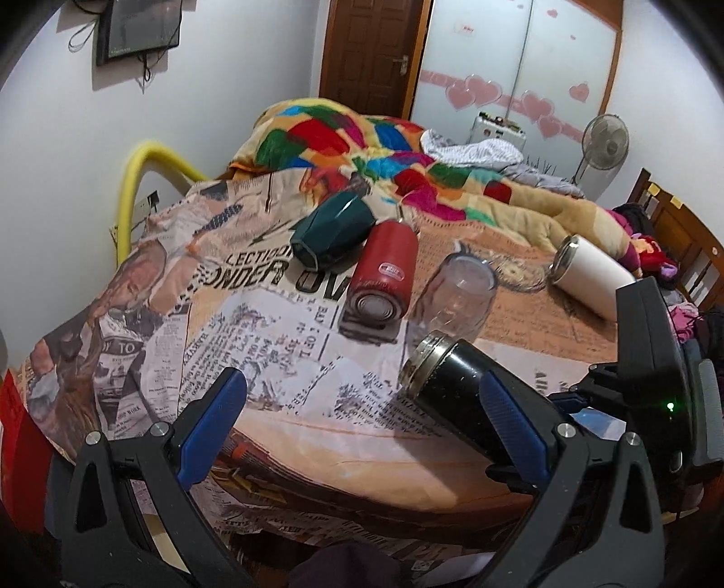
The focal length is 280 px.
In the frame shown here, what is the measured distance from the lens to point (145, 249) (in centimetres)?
39.7

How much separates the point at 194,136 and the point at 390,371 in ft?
4.938

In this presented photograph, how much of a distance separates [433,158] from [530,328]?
0.698 meters

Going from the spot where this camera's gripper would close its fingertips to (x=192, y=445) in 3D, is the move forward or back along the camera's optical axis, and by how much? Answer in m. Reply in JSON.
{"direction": "back", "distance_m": 0.067}

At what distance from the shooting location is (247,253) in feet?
1.242

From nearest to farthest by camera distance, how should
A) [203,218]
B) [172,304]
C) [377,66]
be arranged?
[172,304] → [203,218] → [377,66]

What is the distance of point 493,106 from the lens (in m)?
1.538

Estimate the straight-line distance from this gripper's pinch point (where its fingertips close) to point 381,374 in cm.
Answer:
11.7

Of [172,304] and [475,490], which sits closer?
[475,490]

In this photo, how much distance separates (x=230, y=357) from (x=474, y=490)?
0.810 ft

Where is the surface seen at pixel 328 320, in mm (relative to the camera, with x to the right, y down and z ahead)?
(-34, 28, 278)

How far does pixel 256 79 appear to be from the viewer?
1.366m

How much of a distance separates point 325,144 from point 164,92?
3.043 feet

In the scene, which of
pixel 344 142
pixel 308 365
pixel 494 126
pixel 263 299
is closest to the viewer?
pixel 308 365

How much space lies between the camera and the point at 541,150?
1.619 m

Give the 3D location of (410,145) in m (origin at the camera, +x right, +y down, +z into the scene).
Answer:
(0.177, -0.540, 0.921)

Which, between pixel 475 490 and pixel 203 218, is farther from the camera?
pixel 203 218

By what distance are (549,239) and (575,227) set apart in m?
0.106

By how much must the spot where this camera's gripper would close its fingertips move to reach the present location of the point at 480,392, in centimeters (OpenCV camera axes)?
(5.1, 0.8, -2.4)

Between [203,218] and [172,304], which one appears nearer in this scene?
[172,304]

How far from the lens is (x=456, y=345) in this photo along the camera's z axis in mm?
176

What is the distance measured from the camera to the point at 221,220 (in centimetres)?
50.9

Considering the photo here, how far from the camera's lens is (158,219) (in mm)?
454

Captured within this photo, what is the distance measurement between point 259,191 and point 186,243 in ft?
0.908

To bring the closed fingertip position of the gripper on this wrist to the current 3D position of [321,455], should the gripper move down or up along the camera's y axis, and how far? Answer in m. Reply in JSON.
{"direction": "down", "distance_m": 0.091}

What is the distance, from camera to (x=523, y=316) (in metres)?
0.302

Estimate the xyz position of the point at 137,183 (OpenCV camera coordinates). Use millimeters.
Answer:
(-940, -453, 811)
